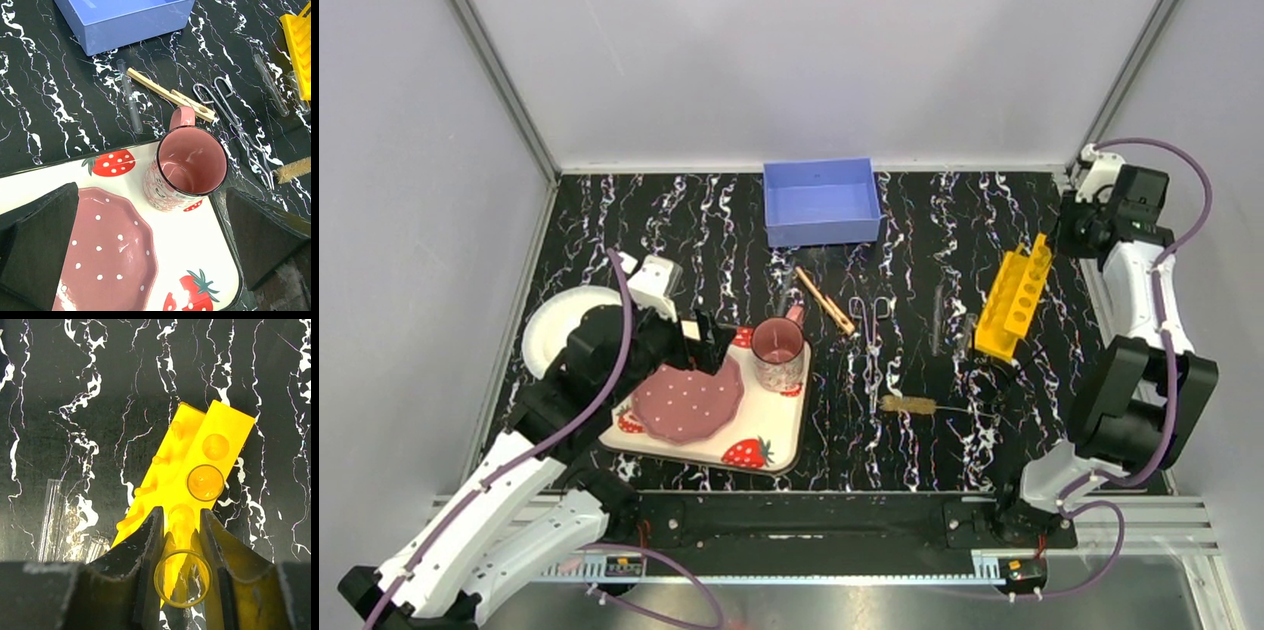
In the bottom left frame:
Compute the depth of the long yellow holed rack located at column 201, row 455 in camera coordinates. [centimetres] Its depth is about 23.2 centimetres.
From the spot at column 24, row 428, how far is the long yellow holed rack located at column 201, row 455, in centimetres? Estimated: 23.3 centimetres.
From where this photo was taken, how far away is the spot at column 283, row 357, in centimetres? Roughly 30.8 centimetres from the viewpoint.
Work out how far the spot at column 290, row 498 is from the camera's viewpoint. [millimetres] Roughly 305 millimetres.
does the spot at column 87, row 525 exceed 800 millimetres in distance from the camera No
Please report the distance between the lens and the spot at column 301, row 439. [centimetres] I'd estimate 30.4 centimetres.
